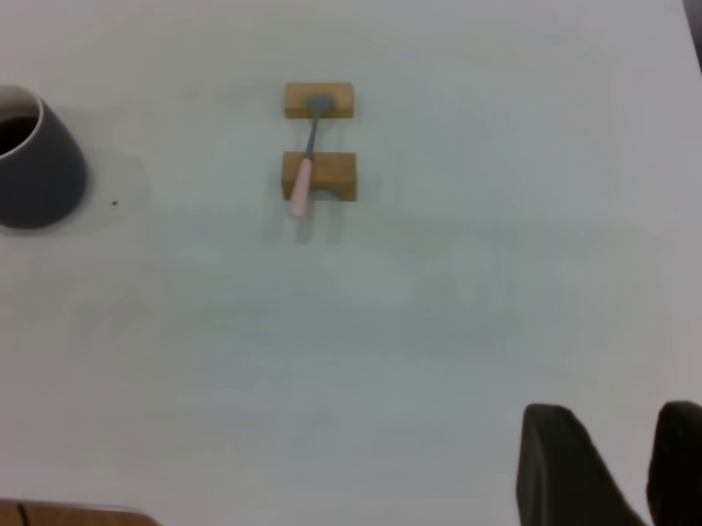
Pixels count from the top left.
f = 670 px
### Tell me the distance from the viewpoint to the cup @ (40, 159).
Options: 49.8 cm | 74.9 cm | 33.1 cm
49.8 cm

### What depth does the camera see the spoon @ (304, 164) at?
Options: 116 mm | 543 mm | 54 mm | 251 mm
543 mm

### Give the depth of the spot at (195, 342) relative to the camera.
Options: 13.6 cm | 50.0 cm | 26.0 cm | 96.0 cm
50.0 cm

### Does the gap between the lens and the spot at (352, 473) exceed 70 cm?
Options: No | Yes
No

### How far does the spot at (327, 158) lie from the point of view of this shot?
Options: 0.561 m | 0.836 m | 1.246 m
0.561 m

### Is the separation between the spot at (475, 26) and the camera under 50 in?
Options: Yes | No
Yes

